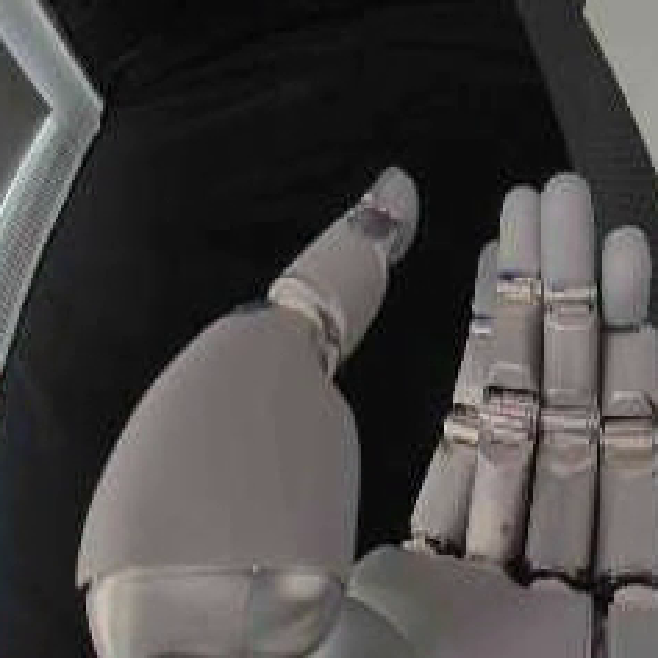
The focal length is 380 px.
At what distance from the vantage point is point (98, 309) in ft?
3.697

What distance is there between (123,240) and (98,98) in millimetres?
684

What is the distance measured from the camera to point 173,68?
1345 mm

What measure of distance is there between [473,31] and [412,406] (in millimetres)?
928

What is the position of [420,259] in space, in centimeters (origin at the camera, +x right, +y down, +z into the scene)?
(19.8, -12.3, 80.7)

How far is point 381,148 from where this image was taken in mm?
935

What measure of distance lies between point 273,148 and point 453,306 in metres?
0.639

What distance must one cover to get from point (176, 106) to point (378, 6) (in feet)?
2.571

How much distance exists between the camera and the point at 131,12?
1.156 m

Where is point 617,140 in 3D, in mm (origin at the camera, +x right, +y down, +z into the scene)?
(239, -132, 244)

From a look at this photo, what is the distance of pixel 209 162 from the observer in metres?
1.129

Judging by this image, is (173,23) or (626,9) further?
(173,23)

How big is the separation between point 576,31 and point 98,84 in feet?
5.772

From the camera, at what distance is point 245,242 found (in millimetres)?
984

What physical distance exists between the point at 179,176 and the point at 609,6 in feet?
3.927

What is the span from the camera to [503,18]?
957mm

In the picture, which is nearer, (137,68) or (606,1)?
(606,1)

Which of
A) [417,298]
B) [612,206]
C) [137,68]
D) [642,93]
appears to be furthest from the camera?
[137,68]

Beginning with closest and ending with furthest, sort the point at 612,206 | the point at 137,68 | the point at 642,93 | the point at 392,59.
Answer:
the point at 642,93, the point at 612,206, the point at 392,59, the point at 137,68

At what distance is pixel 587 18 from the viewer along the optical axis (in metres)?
0.272

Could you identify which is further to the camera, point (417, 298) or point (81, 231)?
point (81, 231)

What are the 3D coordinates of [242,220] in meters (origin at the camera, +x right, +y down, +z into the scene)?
(-0.236, -0.233, 1.009)

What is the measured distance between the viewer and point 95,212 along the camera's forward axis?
1.283 meters
